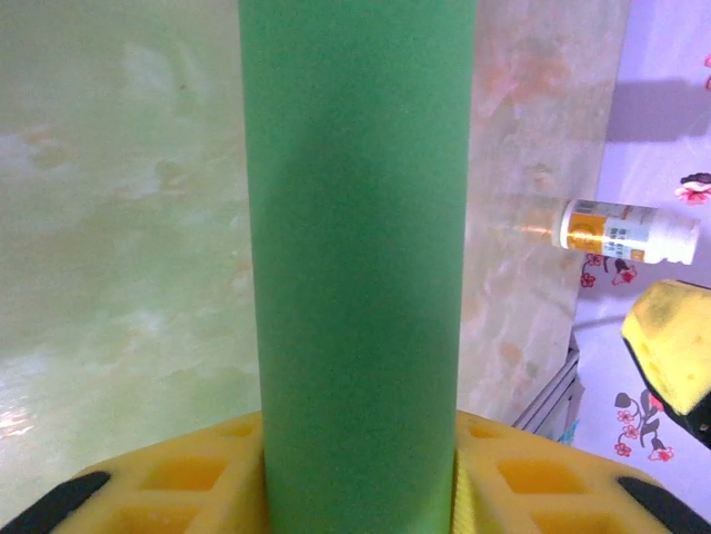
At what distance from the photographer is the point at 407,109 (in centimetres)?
4.7

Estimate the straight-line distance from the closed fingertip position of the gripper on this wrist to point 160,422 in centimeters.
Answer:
7.5

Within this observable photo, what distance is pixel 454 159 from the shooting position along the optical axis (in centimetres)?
5.3

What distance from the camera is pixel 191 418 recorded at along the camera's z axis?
0.470 feet

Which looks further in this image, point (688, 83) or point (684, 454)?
point (684, 454)

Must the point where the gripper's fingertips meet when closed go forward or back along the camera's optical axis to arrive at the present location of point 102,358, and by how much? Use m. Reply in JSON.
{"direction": "forward", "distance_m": 0.022}

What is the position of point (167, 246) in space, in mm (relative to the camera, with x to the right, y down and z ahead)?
(-54, -6, 125)

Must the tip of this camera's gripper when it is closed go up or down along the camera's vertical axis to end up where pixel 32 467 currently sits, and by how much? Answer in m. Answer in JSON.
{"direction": "down", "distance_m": 0.021}

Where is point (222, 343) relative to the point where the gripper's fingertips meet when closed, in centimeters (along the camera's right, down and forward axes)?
(-4.6, -0.4, 5.2)

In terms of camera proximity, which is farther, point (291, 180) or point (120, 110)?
point (120, 110)

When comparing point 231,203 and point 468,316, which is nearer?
point 231,203

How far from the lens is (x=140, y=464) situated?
67 mm

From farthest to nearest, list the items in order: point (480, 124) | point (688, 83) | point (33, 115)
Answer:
1. point (688, 83)
2. point (480, 124)
3. point (33, 115)

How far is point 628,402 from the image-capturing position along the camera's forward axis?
0.59 metres

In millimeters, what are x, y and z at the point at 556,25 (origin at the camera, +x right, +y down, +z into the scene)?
(147, -177, 316)

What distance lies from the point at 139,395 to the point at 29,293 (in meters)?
0.04

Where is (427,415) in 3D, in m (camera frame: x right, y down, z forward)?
(0.010, 0.020, 0.058)

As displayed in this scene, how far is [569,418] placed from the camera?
651 millimetres

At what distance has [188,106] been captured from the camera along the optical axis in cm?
12.2

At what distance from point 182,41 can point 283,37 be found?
8.7 cm

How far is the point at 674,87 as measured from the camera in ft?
1.59

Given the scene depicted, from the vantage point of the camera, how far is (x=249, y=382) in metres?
0.16

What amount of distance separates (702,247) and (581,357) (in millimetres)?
209

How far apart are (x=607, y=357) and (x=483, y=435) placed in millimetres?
620

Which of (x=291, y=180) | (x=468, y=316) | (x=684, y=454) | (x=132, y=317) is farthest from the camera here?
(x=684, y=454)

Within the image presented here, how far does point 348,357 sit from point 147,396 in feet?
0.34

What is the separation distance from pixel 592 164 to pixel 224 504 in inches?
20.56
